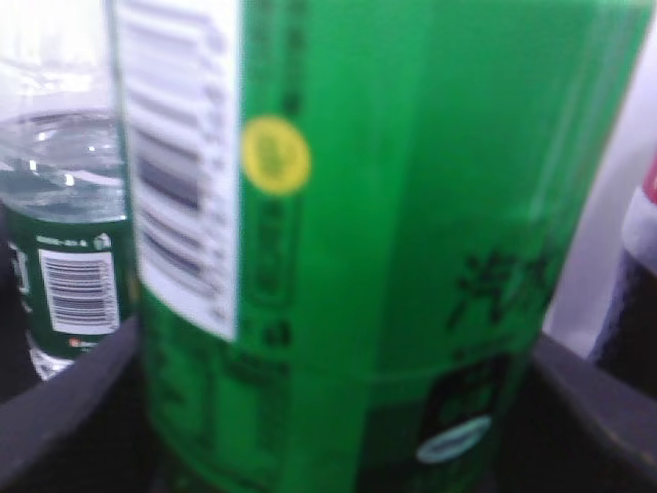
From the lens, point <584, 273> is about 21.1 centimetres away.
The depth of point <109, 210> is 15.2 centimetres.
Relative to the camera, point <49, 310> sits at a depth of 16.8 centimetres.
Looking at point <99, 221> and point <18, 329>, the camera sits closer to point <99, 221>.
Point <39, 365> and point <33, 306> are 2.6 centimetres apart.
